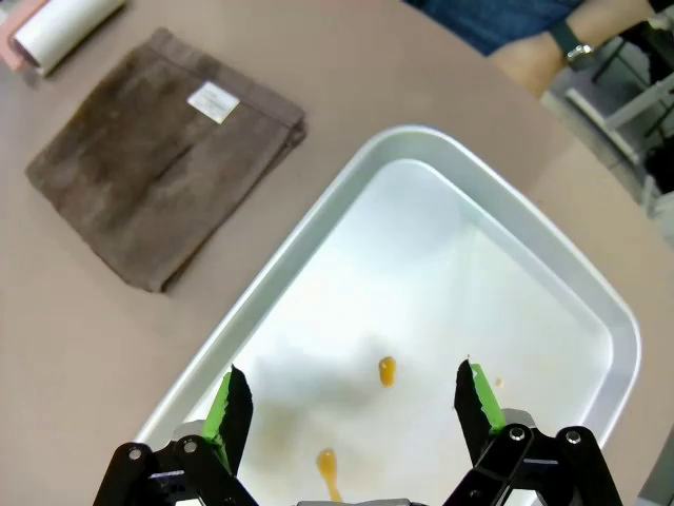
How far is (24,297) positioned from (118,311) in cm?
8.7

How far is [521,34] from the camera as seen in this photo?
1.158 ft

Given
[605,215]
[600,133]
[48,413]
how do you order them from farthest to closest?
[600,133], [605,215], [48,413]

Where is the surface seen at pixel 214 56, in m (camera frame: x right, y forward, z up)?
(-0.099, 0.270, 0.165)

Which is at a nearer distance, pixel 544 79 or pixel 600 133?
pixel 544 79

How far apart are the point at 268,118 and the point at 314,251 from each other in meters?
0.099

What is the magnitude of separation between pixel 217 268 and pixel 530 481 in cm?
21.5

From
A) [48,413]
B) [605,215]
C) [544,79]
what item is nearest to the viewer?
[48,413]

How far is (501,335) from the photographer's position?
26.1cm

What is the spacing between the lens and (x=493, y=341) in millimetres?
259

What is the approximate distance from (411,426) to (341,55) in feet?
0.942

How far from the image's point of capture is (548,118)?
11.99 inches

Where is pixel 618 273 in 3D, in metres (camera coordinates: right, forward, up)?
(0.259, 0.287, -0.012)

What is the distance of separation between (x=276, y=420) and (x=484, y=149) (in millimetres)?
255

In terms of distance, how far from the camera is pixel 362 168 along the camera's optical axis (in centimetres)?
24.8

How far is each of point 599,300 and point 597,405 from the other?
9.0 cm

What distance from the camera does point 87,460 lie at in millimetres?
206

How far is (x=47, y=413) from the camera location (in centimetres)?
20.7

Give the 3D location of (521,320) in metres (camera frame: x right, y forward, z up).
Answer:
(0.139, 0.265, -0.046)

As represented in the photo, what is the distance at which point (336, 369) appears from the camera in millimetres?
241

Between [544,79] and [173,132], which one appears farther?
[544,79]

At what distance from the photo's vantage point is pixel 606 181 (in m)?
0.303

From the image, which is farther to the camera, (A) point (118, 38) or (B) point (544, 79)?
(B) point (544, 79)
